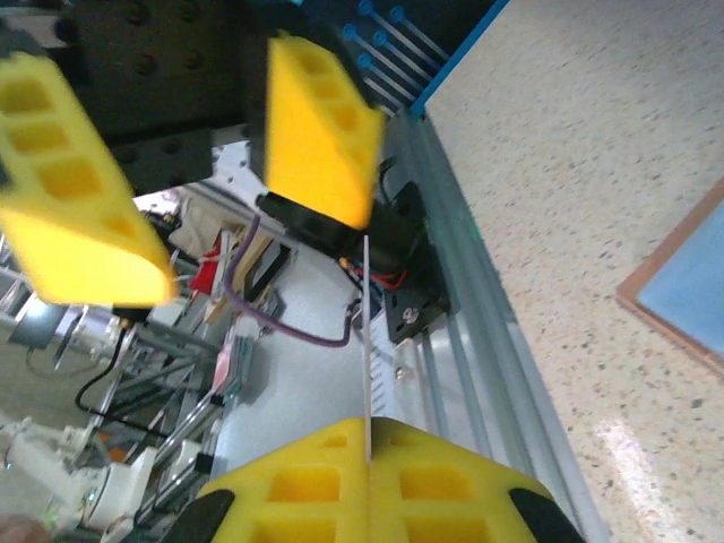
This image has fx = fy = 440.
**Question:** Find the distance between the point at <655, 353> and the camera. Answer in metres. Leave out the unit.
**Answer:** 0.218

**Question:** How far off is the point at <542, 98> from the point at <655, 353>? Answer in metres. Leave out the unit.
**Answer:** 0.258

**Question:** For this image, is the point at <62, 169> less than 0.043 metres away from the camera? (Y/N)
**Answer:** N

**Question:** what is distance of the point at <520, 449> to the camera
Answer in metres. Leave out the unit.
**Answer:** 0.254

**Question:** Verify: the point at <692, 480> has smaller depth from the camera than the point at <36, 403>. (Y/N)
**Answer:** Y

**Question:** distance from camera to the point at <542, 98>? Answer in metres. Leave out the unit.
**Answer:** 0.387

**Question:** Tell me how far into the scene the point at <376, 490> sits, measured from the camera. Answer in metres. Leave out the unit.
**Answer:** 0.063

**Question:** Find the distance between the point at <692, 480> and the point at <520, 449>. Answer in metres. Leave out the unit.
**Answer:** 0.086

